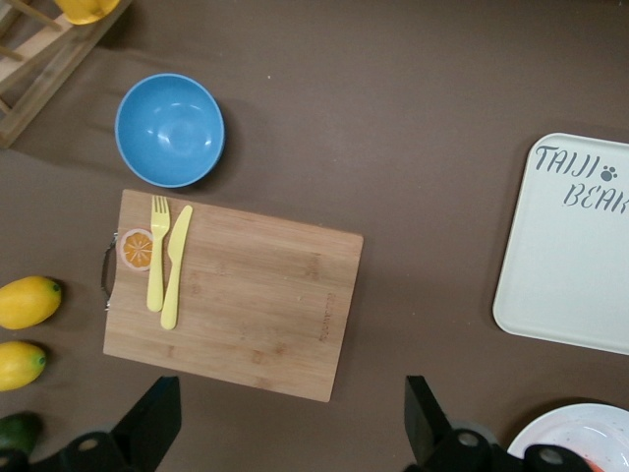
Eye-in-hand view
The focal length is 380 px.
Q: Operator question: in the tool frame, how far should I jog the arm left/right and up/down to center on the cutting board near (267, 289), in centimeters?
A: left 5.8 centimeters / down 3.5 centimeters
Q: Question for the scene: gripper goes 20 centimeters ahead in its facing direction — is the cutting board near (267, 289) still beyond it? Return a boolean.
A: true
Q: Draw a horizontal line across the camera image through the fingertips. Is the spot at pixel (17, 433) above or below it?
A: below
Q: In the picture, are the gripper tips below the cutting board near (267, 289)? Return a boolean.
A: true
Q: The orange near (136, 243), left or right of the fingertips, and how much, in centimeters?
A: left 23.9 centimeters
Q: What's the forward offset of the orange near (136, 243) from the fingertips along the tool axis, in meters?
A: 0.357 meters
